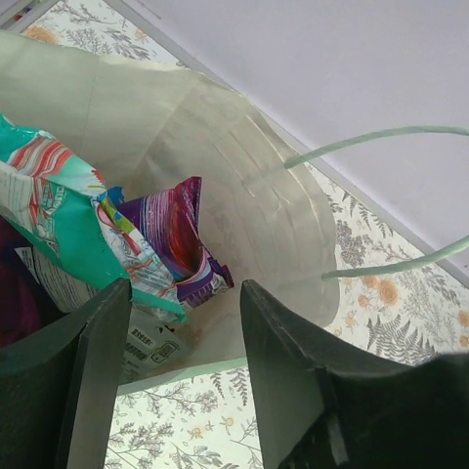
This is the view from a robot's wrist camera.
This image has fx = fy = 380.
**How far does the camera sit from the green packet in cm?**
17.8 centimeters

**Give the distance from the end effector fingertips to the bag @ <125, 95>. Measure in cm.**
15.2 centimeters

**How far across, left or right, is the green packet from the jaws in cm?**
left 7.1 centimeters

